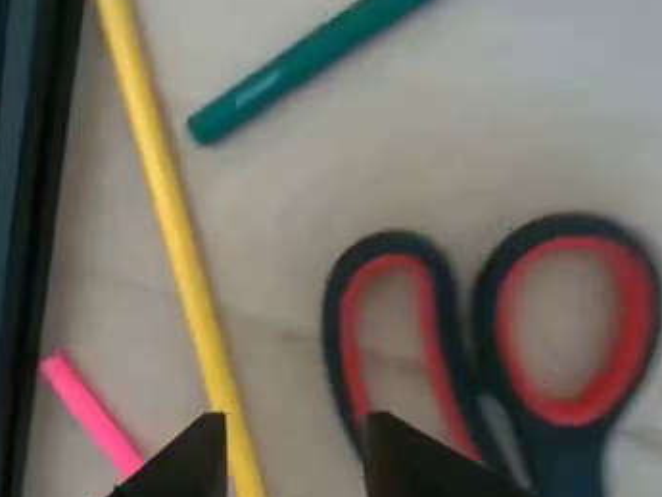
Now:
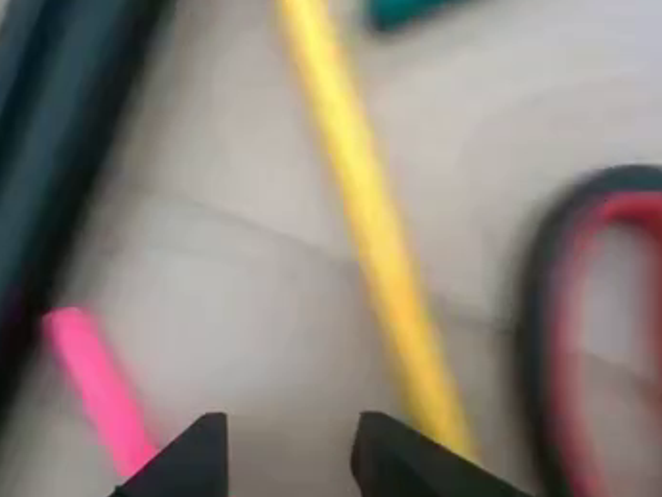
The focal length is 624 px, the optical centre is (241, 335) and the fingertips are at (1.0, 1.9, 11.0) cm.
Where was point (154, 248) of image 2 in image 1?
[91, 310]
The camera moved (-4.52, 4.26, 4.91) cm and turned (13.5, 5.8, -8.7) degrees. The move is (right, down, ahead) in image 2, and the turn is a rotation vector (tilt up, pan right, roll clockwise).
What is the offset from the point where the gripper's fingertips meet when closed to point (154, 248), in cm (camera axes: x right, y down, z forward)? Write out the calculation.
Same point in image 1: (91, 310)
Lens distortion: small
Corrected for the turn = (91, 310) rotated by (-13.5, -5.8, 8.7) degrees = (14, 431)
Shift in y = 431 - 248 = 183 px
Pixels from centre = 431 - 335 = 96 px
Depth = (focal length · move down - pixels from centre · move ahead) / shift = (624 · 4.26 - 96 · 4.91) / 183 = (2658.24 - 471.36) / 183 = 2186.88 / 183 = 12.0 cm
Right of the camera = (x - centre x) · depth / focal length = (154 - 241) · 12.0 / 624 = -1.7 cm
Down from the camera = (y - centre y) · depth / focal length = (248 - 335) · 12.0 / 624 = -1.7 cm
Offset = (right, down, depth) - fingertips = (-1.7, -1.7, 12.0) - (1.0, 1.9, 11.0) = (-2.7, -3.6, 1.0) cm
Between the fingers? no
